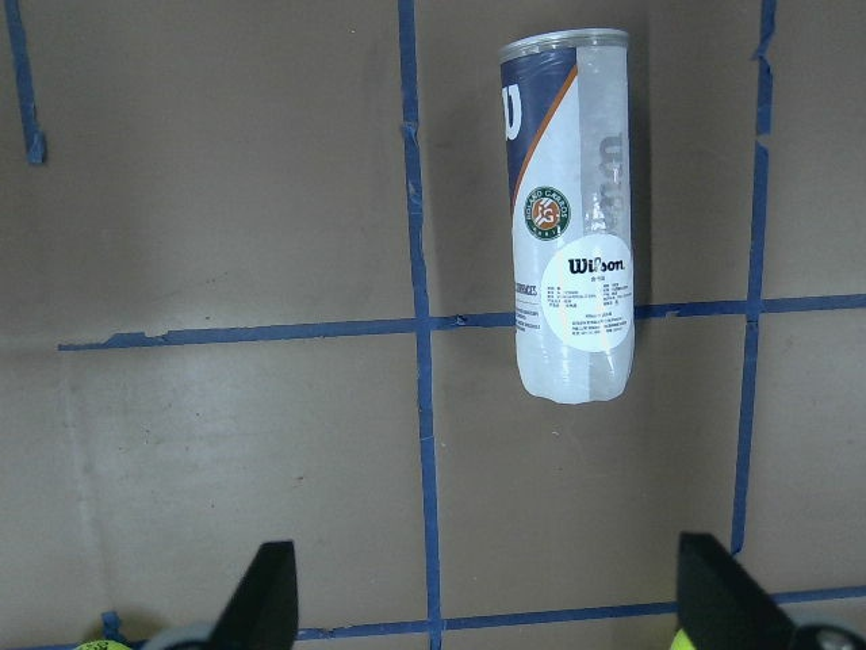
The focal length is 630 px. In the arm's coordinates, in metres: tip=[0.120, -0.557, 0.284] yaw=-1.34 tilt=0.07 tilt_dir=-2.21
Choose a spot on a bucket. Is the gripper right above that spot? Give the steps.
Bucket: at (571, 278)
Spot straight below the gripper: (436, 349)
Gap right in the image ≈ 0.077 m
Gap up in the image ≈ 0.055 m
Image right, in the arm's axes = (cos(yaw), sin(yaw)) = (cos(-1.34), sin(-1.34)) = (0.229, -0.973)
Image up, in the arm's axes = (-sin(yaw), cos(yaw)) = (0.973, 0.229)
Move = gap right × image right + gap up × image up = 0.077 × (0.229, -0.973) + 0.055 × (0.973, 0.229) = (0.071, -0.062) m
New position = tip + move = (0.120, -0.557) + (0.071, -0.062) = (0.191, -0.619) m
Length of the move = √(0.071² + (-0.062)²) = 0.094 m
Lined up (within 0.02 m)? 0.094 ≥ 0.02, so no
